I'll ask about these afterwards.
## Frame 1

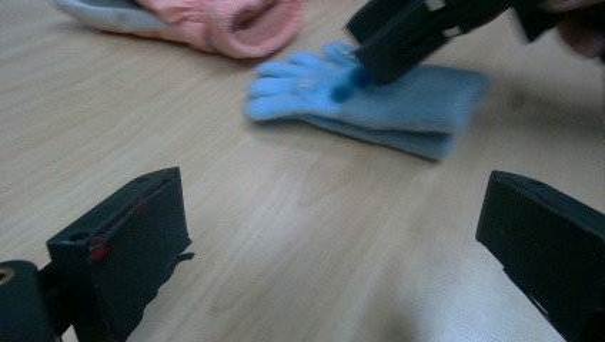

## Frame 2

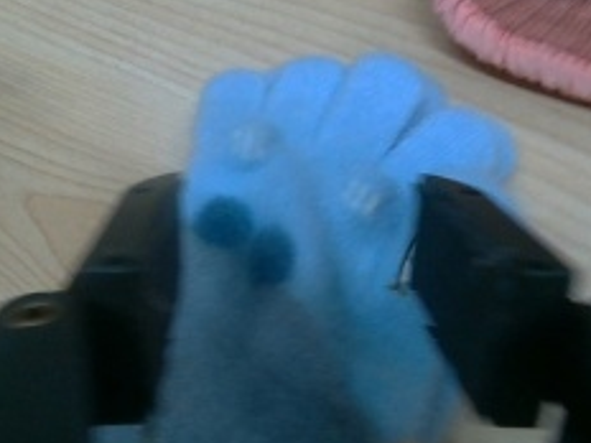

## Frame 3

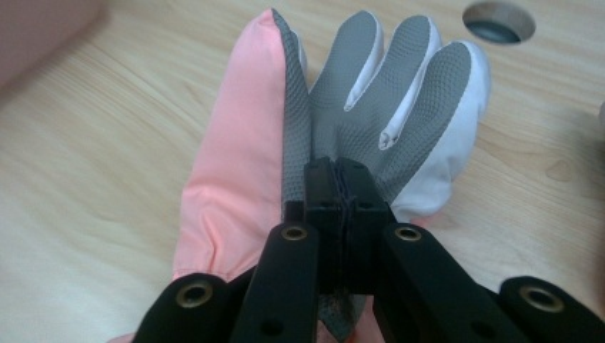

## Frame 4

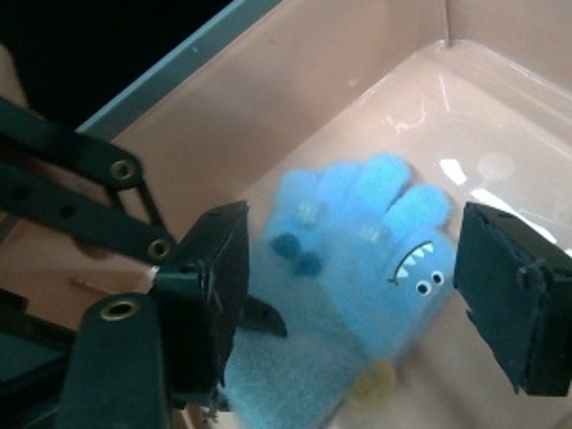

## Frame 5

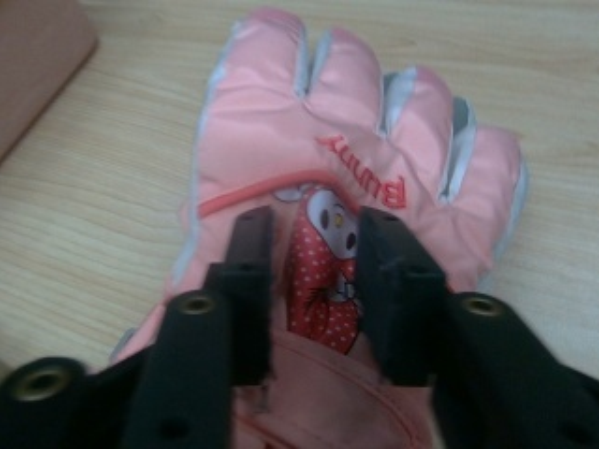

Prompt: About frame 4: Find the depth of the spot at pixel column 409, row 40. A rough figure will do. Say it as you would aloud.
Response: Two hundred twenty-five millimetres.

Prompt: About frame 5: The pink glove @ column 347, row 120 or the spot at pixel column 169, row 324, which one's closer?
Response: The spot at pixel column 169, row 324.

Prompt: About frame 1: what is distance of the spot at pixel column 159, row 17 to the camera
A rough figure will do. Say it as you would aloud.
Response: Two hundred forty-one millimetres.

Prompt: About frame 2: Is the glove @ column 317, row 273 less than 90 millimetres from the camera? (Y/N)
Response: N.

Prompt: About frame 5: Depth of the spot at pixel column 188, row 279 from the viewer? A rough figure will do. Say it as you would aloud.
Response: One hundred seven millimetres.

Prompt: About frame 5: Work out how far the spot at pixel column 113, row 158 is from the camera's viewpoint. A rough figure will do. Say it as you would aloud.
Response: Two hundred forty-two millimetres.

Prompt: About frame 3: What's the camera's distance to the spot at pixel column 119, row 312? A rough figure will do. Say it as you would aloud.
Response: One hundred forty-seven millimetres.

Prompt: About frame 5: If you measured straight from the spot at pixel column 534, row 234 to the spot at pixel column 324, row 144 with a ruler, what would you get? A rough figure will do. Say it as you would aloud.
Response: One hundred twenty-two millimetres.

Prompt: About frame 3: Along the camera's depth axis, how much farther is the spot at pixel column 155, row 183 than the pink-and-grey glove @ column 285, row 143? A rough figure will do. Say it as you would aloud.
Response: Fifty-five millimetres.

